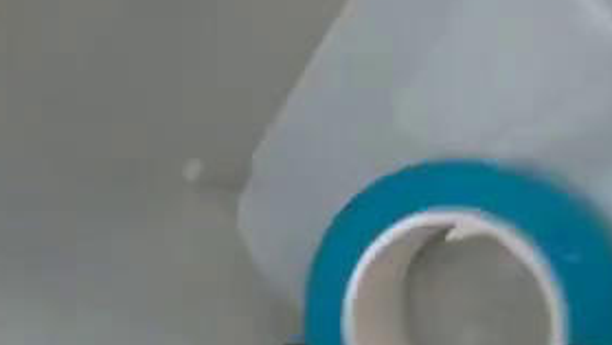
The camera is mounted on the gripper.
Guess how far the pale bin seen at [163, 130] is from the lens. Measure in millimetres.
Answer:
Roughly 150 millimetres.
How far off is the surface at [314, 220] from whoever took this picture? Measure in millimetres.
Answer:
Somewhere near 164 millimetres.
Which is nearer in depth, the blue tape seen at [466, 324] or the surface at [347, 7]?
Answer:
It looks like the blue tape seen at [466, 324] is nearer.
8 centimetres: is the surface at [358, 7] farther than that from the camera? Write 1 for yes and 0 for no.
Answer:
1
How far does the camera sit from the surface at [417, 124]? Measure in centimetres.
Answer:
About 15.5 centimetres from the camera.
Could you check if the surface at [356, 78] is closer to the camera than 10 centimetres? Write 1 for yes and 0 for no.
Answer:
0
